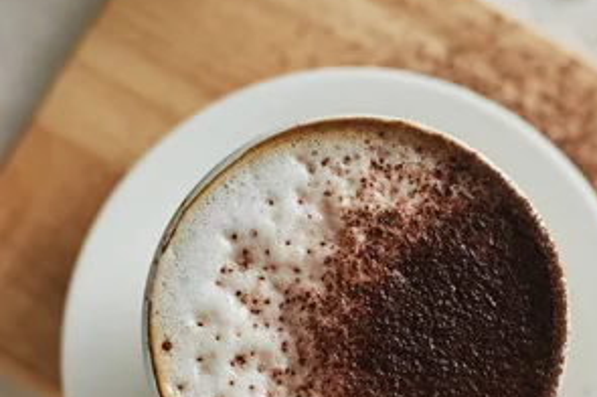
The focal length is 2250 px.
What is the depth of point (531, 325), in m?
0.514
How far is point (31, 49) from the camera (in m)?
0.619
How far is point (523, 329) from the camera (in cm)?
51.4
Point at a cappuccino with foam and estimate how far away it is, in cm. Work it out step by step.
Position in the image: (357, 325)
Edge pixels: (150, 361), (563, 292)
Size in pixels = √((563 − 150)² + (361 − 292)²) = 419 px
True size ≈ 9.6 cm
Distance from the camera = focal length × true size ÷ size in pixels = 2250 × 9.6 ÷ 419 = 51.6 cm
